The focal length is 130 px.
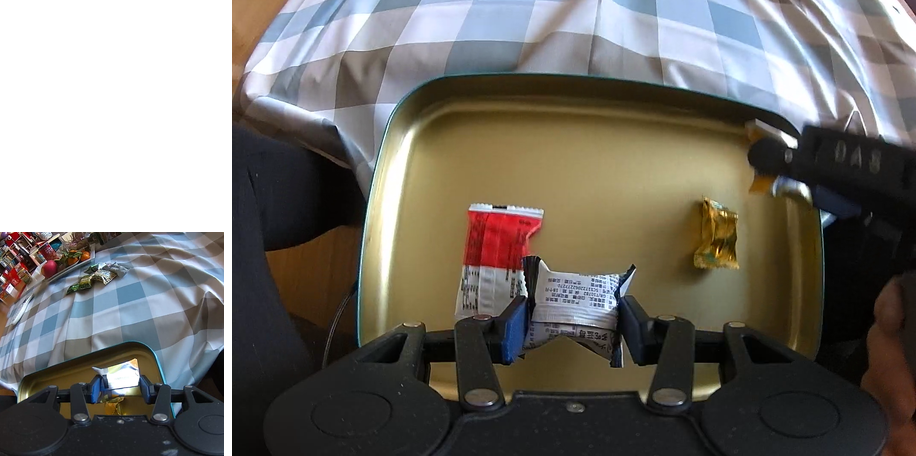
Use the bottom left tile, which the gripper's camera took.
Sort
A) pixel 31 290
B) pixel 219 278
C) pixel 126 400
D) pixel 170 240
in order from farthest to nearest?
pixel 31 290, pixel 170 240, pixel 219 278, pixel 126 400

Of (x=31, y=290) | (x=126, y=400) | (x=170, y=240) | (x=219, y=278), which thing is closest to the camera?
(x=126, y=400)

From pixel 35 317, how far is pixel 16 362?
0.572 ft

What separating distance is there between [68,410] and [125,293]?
278 millimetres

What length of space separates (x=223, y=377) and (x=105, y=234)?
0.626 metres

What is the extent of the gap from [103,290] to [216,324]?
28.3cm

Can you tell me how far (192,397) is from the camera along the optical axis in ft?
0.222

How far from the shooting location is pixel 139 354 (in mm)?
208

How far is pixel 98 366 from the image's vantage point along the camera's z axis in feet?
0.752

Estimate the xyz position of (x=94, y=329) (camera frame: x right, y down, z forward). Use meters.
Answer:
(-0.037, -0.031, 0.289)

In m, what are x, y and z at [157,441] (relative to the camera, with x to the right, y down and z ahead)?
(0.017, 0.038, 0.040)

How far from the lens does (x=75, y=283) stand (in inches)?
16.68

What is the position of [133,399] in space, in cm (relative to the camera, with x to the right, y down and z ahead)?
(3.1, 8.2, 18.8)

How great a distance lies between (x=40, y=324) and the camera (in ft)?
1.290

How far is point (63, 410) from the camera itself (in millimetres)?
208

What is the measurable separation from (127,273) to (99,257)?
0.224m

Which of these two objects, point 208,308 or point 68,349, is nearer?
point 208,308

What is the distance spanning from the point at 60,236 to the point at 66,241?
0.060 meters

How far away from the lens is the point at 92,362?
23.1cm

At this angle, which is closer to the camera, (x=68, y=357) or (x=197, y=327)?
(x=197, y=327)

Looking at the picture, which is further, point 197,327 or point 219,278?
point 219,278

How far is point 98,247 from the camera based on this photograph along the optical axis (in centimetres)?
53.5

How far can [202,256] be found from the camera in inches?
10.65
